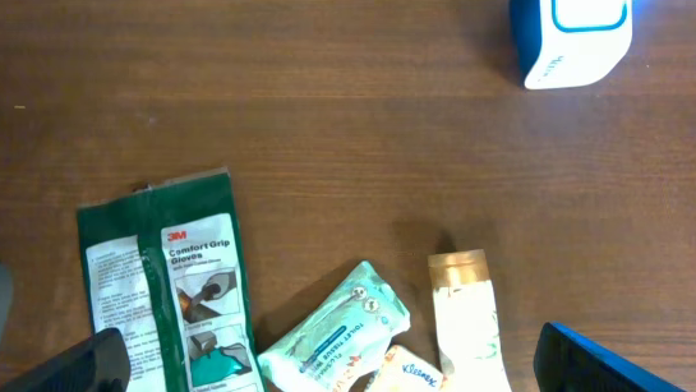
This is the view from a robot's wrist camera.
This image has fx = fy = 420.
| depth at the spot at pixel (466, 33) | 0.45 m |
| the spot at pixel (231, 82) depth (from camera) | 0.41 m |
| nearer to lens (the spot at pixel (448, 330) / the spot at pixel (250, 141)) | The spot at pixel (448, 330) |
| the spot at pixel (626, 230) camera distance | 0.41 m |
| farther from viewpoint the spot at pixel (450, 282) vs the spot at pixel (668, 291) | The spot at pixel (668, 291) |
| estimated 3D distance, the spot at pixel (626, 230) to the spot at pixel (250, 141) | 0.37 m |
